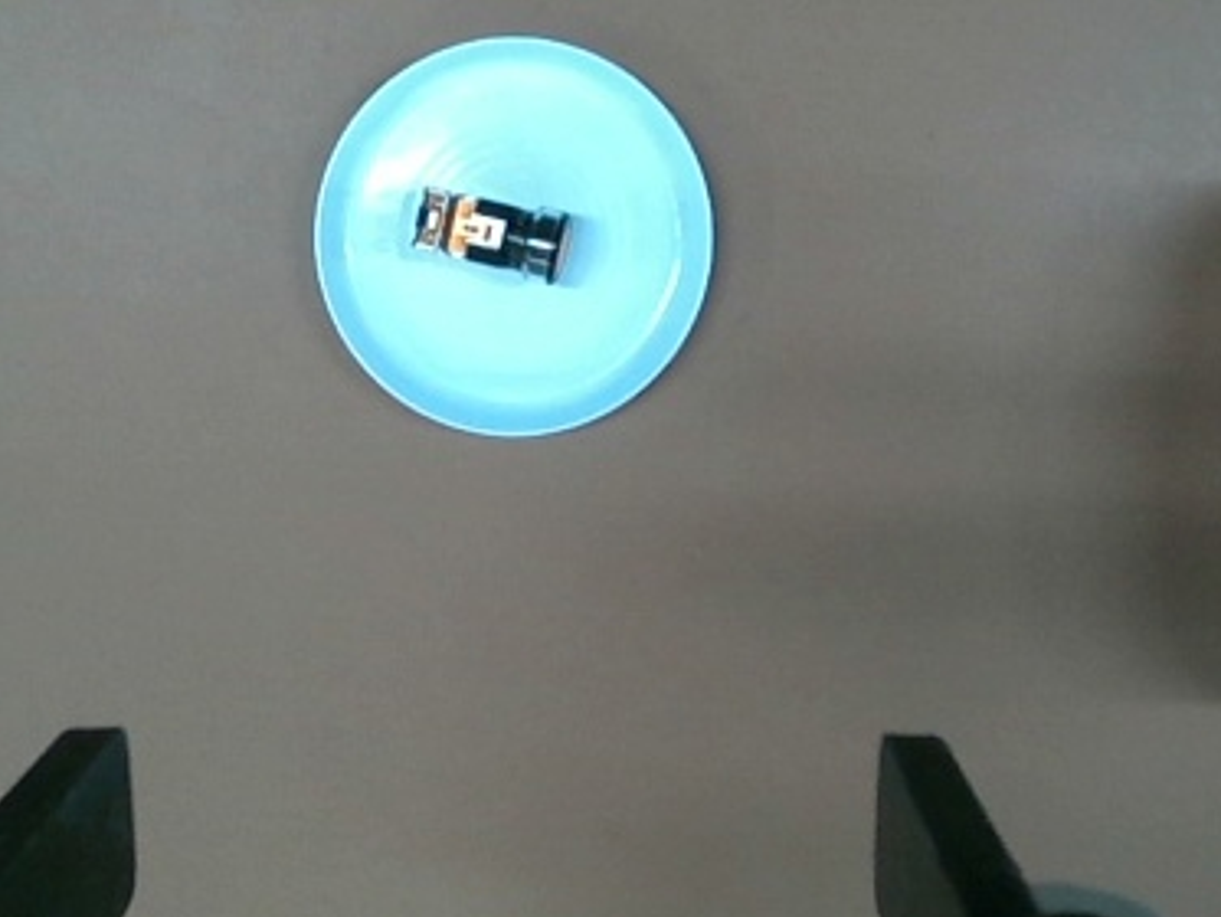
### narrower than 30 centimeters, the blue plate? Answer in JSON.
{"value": true}

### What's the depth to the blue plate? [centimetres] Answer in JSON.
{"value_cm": 60.2}

